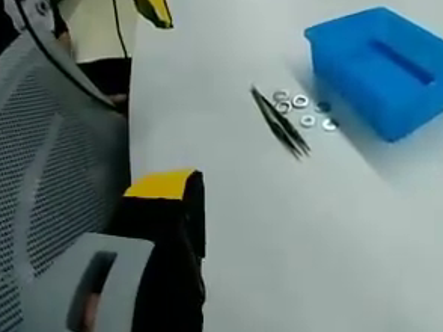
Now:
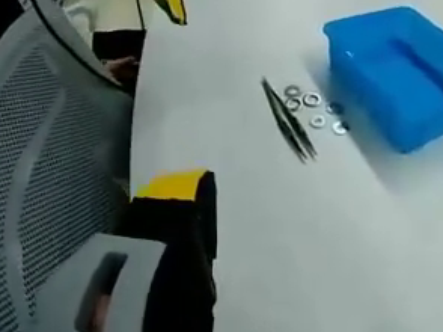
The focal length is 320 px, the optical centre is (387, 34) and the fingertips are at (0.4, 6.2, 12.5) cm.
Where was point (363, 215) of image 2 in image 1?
[358, 203]
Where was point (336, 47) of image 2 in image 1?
[318, 50]
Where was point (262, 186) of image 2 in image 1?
[259, 185]
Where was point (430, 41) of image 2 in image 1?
[406, 37]
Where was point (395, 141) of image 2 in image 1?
[381, 131]
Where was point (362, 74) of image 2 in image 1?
[345, 72]
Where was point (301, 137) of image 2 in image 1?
[294, 137]
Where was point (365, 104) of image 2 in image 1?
[349, 100]
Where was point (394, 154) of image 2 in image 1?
[381, 144]
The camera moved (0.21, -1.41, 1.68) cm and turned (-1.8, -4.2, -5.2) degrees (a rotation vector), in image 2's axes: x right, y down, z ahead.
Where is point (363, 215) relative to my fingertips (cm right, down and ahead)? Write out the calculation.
Match in image 1: (358, 203)
Lens distortion: too large to triangulate
Depth by eye ≈ 21.6 cm
Right of the camera ≈ -1.8 cm
Down from the camera ≈ 13.8 cm
Offset = (right, down, depth) - fingertips = (-1.8, 13.8, 21.6) - (0.4, 6.2, 12.5) = (-2.2, 7.6, 9.1) cm
Is that point where the fingertips would close? no
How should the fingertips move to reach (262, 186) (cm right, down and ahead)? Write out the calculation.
Match in image 1: (259, 185)
Lens distortion: too large to triangulate
Depth by eye ≈ 22.5 cm
Right of the camera ≈ -10.1 cm
Down from the camera ≈ 12.4 cm
Offset = (right, down, depth) - fingertips = (-10.1, 12.4, 22.5) - (0.4, 6.2, 12.5) = (-10.5, 6.2, 10.0) cm
Is that point where the fingertips would close? no
